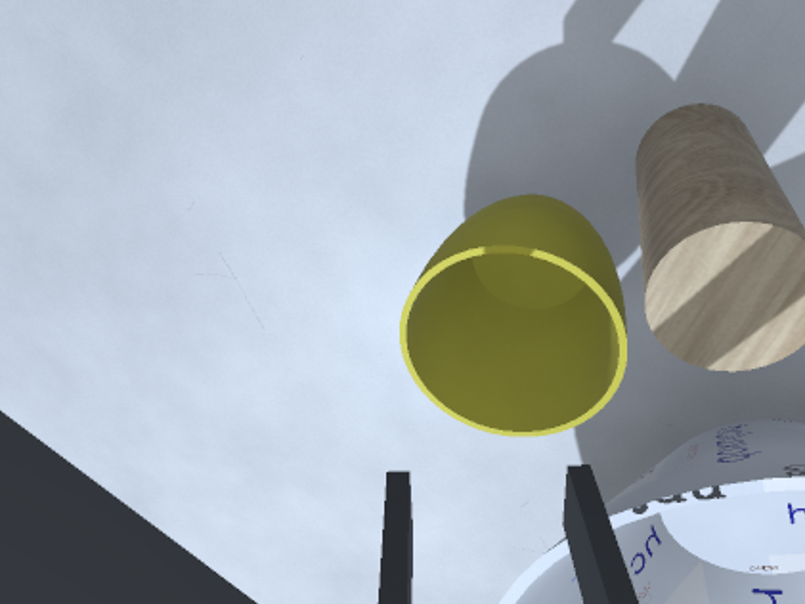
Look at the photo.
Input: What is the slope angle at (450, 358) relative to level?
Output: approx. 86 degrees
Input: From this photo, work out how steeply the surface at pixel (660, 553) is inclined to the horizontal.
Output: approx. 57 degrees
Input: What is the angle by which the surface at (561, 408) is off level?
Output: approx. 89 degrees
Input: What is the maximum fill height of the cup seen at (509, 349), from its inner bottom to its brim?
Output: approx. 5 cm
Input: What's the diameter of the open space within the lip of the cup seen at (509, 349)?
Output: approx. 5 cm
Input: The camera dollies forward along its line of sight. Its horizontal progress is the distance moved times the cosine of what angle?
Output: approx. 56 degrees
